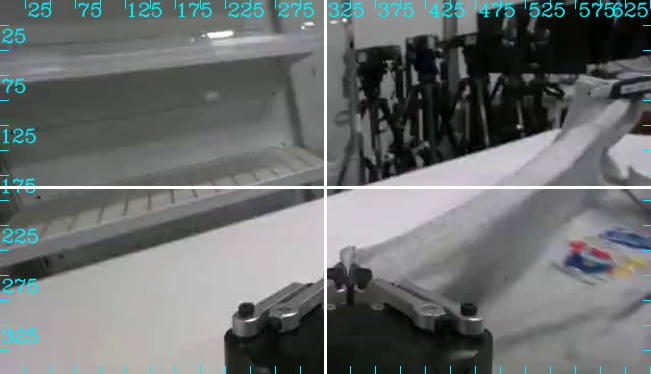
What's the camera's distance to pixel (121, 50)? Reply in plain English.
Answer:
I'd estimate 104.3 cm.
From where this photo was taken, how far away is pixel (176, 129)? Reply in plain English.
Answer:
Approximately 114.8 cm.
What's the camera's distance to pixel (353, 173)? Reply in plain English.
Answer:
99.3 cm or so.
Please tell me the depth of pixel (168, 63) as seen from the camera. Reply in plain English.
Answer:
Its depth is about 78.2 cm.
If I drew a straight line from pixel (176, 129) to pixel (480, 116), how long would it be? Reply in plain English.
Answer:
They're about 119.4 cm apart.
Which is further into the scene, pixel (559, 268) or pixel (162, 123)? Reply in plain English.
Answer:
Pixel (162, 123), I'd say.
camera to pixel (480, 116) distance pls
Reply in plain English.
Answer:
I'd say 140.4 cm.
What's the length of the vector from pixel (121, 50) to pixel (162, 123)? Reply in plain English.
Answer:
Around 24.6 cm.
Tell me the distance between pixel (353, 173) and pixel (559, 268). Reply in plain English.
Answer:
About 68.6 cm, straight-line.
